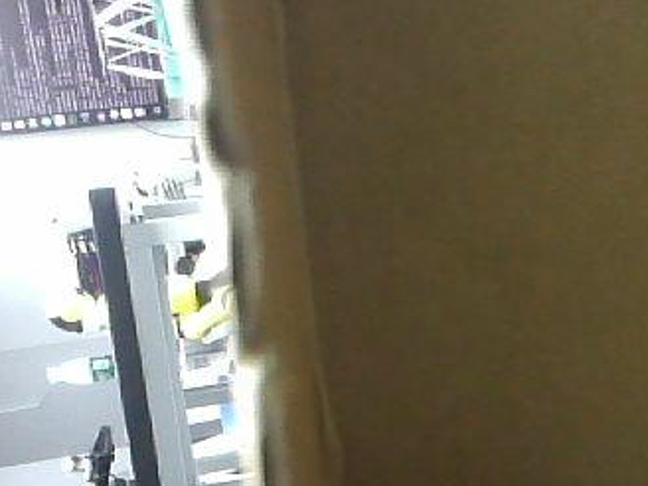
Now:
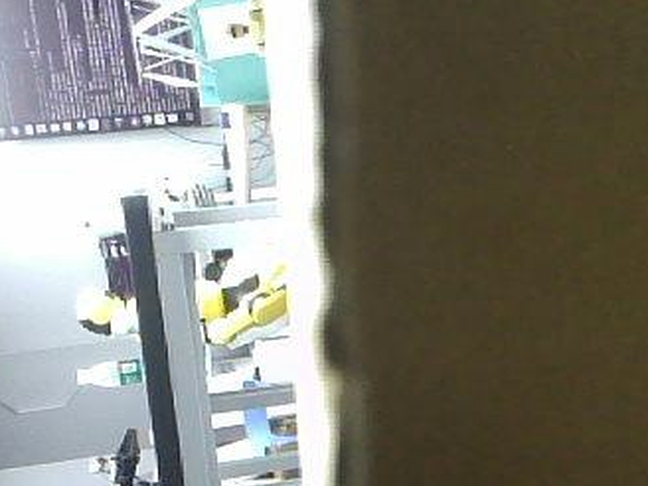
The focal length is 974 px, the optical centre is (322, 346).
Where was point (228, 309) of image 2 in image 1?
[201, 303]
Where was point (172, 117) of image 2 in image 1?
[140, 111]
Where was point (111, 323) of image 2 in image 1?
[82, 320]
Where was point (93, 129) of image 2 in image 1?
[59, 125]
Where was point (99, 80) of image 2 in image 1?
[64, 74]
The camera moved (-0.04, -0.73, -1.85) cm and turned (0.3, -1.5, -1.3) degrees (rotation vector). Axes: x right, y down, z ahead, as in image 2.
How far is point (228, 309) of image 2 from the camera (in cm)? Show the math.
Same point in image 1: (201, 303)
Lens distortion: small
Corrected for the turn = (201, 303) rotated by (-0.3, 1.5, 1.3) degrees = (228, 306)
Parallax in y = 306 - 309 = -3 px, too small to triangulate
Depth by eye ≈ 306.3 cm
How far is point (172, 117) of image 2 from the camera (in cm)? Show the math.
Same point in image 1: (140, 111)
Lens distortion: small
Corrected for the turn = (140, 111) rotated by (-0.3, 1.5, 1.3) degrees = (172, 114)
Parallax in y = 114 - 117 = -3 px, too small to triangulate
Depth by eye ≈ 469.5 cm
